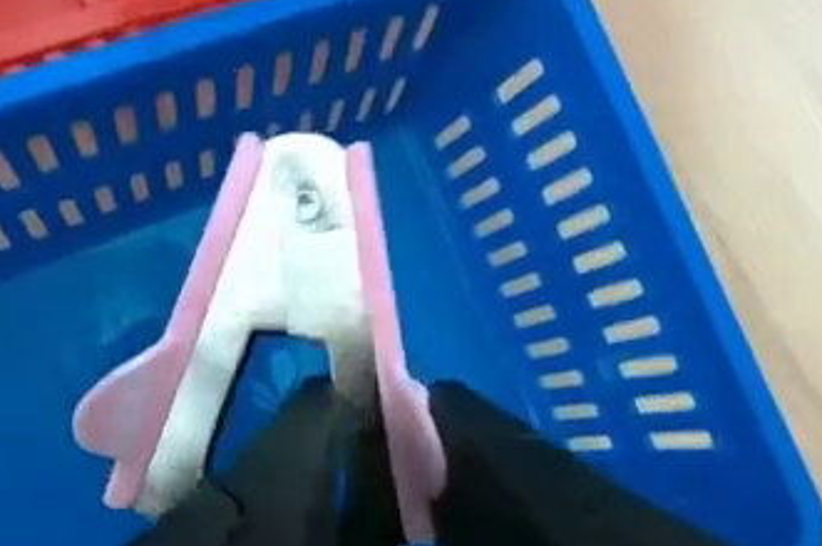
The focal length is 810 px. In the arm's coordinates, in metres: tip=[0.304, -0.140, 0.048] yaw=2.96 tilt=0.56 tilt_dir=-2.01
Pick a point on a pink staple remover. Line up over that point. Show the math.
Pink staple remover: pixel (264, 294)
Going straight down, the gripper lands at: (387, 414)
Error right in the image ≈ -0.017 m
Error up in the image ≈ 0.015 m
Image right, in the arm's axes = (cos(yaw), sin(yaw)) = (cos(2.96), sin(2.96)) = (-0.984, 0.181)
Image up, in the arm's axes = (-sin(yaw), cos(yaw)) = (-0.181, -0.984)
Move = error right × image right + error up × image up = -0.017 × (-0.984, 0.181) + 0.015 × (-0.181, -0.984) = (0.014, -0.018) m
Goal = tip + move = (0.304, -0.140) + (0.014, -0.018) = (0.318, -0.158) m
Length of the move = √(0.014² + (-0.018)²) = 0.023 m
Already lined up (within 0.02 m)? 0.023 ≥ 0.02, so no
